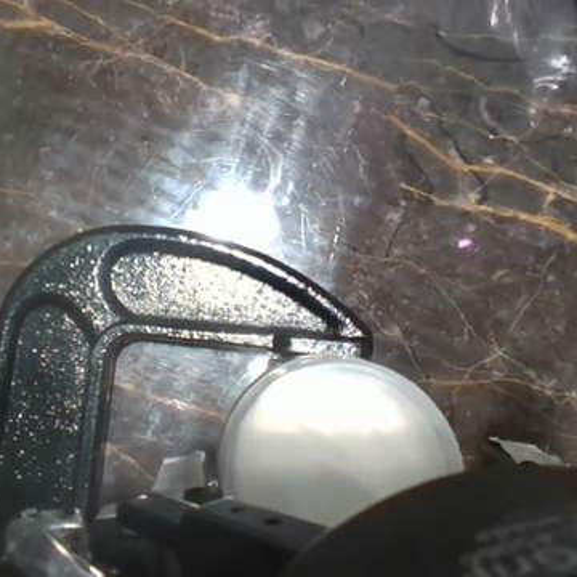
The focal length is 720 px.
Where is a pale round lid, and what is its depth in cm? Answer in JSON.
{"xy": [338, 438], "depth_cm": 20.2}
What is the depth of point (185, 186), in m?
0.288
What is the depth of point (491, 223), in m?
0.287
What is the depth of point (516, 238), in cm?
28.7
